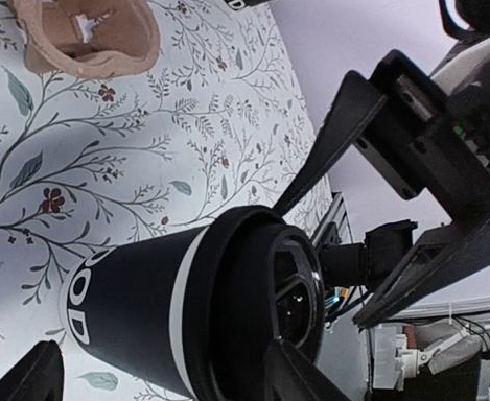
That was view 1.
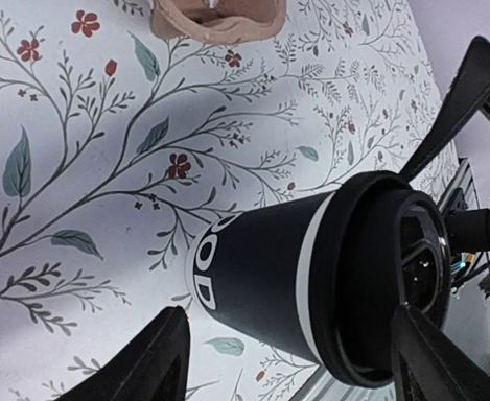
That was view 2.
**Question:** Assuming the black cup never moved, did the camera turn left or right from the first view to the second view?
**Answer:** left

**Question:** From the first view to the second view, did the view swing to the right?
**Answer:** no

